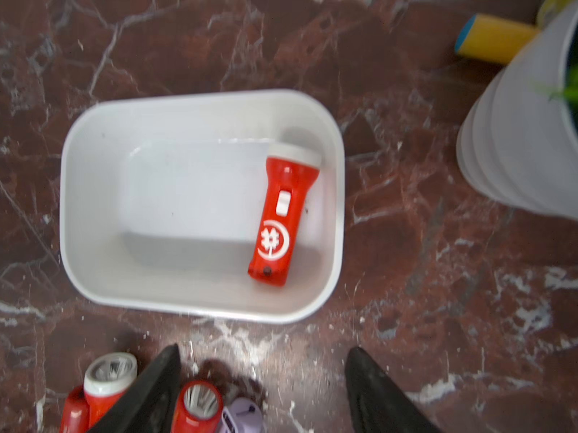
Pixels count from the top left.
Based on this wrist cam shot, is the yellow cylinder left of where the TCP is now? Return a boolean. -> False
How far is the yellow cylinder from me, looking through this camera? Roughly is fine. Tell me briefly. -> Around 19 cm.
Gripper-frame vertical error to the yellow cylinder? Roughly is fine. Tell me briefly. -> Moving 12 cm up aligns it.
